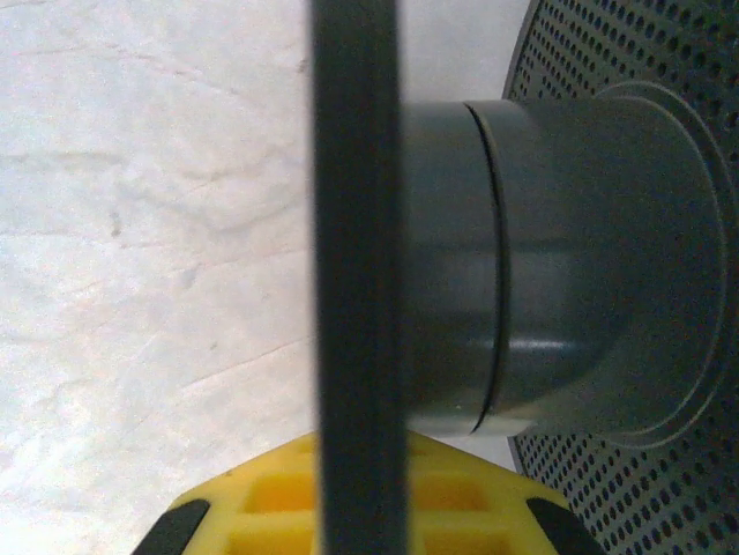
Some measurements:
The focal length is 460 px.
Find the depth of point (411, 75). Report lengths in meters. 0.210 m
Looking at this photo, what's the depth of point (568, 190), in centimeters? 8.1 cm
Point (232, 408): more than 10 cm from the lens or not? yes
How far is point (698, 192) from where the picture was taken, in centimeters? 8.1 cm
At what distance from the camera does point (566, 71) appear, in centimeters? 13.4 cm
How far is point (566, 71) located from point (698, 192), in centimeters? 7.0 cm
